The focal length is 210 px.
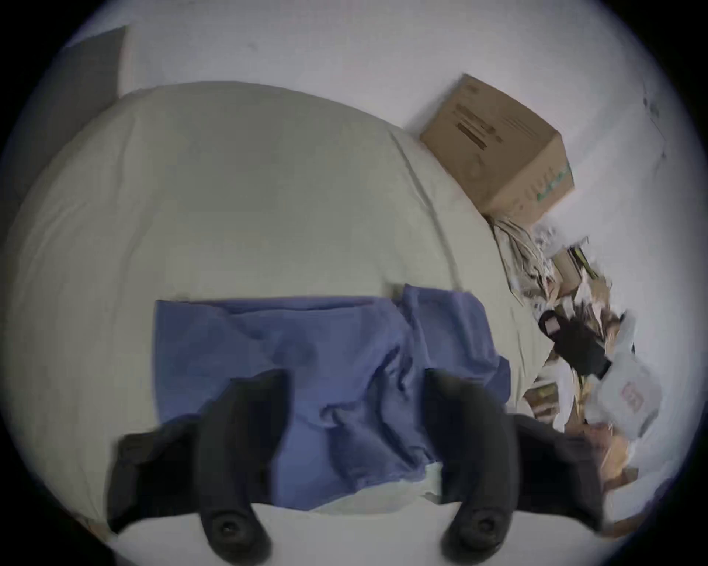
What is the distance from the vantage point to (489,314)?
0.393 m

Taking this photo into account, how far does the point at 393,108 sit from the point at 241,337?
1.138m

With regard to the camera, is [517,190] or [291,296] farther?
[517,190]

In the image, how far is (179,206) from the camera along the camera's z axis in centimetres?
18.8

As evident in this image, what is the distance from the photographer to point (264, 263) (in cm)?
21.3

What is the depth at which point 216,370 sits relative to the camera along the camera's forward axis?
13.1 cm

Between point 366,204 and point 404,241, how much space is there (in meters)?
0.096

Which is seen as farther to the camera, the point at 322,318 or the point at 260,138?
the point at 260,138

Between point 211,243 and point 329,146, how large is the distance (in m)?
0.376

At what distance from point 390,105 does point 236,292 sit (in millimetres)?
1087

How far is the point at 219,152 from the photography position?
10.19 inches

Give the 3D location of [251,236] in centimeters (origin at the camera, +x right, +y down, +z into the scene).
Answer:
(-11.9, -5.5, 22.0)

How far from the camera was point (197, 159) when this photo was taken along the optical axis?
23.2 cm

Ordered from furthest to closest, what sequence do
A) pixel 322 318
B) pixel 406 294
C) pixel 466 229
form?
pixel 466 229
pixel 406 294
pixel 322 318

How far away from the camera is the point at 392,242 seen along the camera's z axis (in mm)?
336

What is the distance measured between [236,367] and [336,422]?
0.096 meters

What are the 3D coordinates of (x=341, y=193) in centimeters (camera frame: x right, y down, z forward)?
(-2.3, -15.7, 34.1)

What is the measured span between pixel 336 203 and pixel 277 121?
0.323m

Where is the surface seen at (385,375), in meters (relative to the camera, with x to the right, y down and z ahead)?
(0.031, 0.090, 0.191)

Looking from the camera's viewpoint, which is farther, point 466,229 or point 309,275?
point 466,229

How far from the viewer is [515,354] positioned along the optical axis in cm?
38.4

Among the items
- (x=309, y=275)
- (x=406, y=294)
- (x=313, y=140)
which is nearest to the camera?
(x=309, y=275)

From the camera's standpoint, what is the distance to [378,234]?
330mm
